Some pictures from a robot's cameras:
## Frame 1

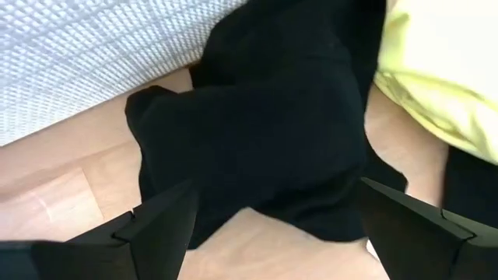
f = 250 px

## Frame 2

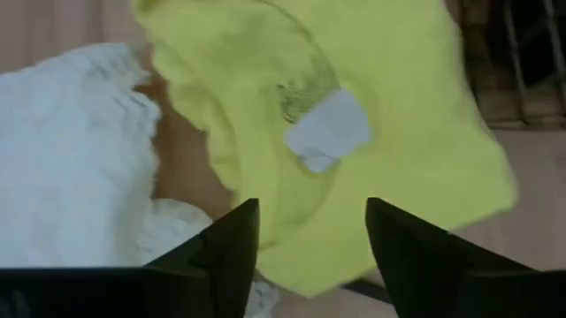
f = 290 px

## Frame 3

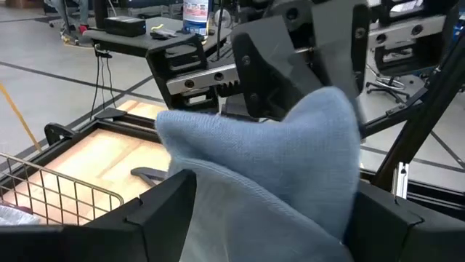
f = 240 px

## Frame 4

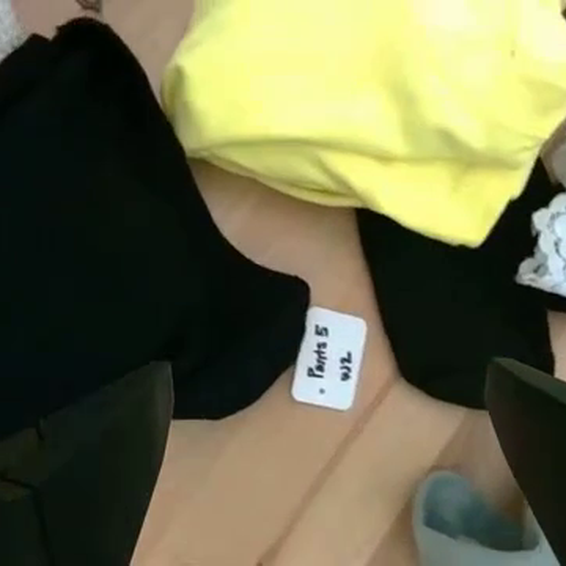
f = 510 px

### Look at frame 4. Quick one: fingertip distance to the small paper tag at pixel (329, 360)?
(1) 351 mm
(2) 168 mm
(2) 168 mm

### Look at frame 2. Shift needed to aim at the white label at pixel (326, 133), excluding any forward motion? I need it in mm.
Right 14 mm, up 12 mm.

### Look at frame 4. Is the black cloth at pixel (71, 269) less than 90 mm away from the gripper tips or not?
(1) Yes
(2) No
(2) No

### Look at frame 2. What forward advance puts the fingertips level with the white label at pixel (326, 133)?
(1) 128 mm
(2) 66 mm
(2) 66 mm

